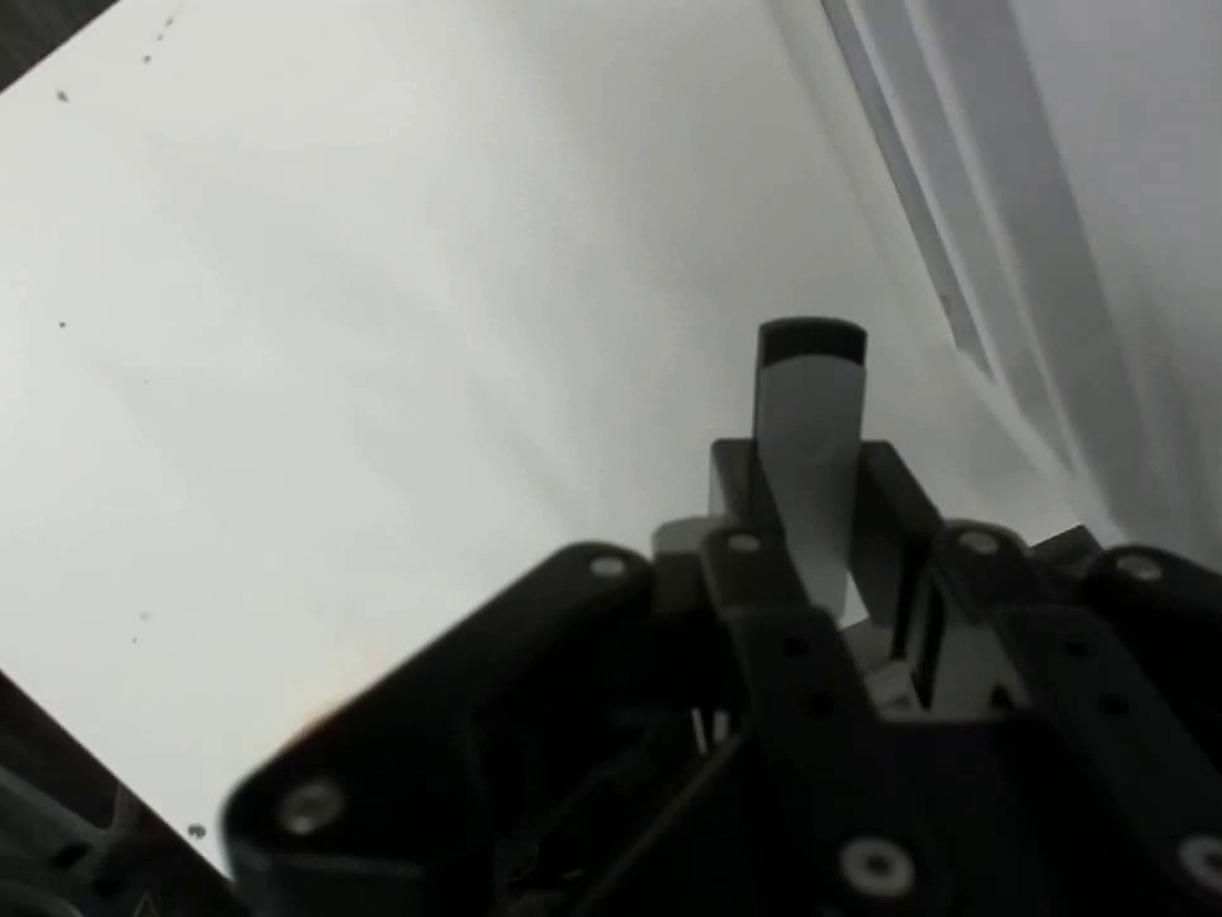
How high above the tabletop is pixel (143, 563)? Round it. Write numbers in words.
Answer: Zero centimetres
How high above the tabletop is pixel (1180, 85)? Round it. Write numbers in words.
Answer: Seventeen centimetres
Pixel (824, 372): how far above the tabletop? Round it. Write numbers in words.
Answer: Fourteen centimetres
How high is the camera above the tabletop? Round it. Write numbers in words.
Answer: Twenty-nine centimetres
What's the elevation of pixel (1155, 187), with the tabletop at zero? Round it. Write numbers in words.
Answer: Sixteen centimetres
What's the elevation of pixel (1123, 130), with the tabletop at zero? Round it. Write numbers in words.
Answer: Sixteen centimetres
